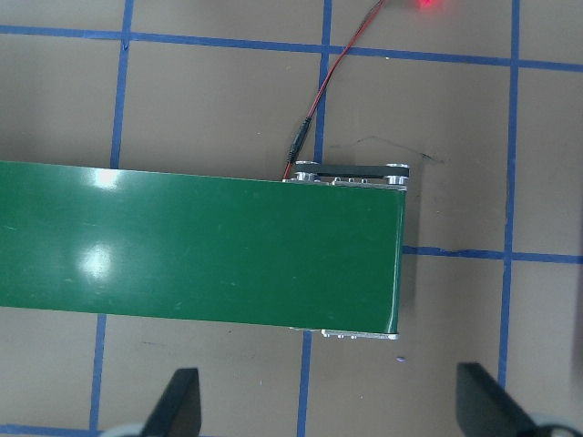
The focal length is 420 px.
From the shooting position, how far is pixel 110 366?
49.9 centimetres

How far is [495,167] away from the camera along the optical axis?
51.9 centimetres

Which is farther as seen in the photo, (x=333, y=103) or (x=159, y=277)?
(x=333, y=103)

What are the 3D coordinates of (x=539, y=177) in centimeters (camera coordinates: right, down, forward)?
(30.2, -5.1, 52.0)

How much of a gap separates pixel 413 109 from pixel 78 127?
406 mm

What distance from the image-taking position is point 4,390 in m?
0.49

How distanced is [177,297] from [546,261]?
439 mm

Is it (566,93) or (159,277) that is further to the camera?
(566,93)

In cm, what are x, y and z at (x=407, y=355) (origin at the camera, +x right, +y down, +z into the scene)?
(13.6, 16.6, 50.9)

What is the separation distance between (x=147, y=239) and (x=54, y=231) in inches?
3.75

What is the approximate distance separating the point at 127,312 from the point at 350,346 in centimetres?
25.6

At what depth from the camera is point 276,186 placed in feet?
1.44

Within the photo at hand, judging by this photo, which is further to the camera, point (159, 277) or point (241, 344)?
point (241, 344)

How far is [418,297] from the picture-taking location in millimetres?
512

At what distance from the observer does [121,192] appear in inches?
17.23

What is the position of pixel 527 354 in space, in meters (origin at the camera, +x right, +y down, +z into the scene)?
(0.284, 0.167, 0.513)

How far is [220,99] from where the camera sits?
0.51 m

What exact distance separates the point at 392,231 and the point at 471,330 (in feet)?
0.59

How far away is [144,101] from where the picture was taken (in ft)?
1.67

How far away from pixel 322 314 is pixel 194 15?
387mm

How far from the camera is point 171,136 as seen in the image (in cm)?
50.9
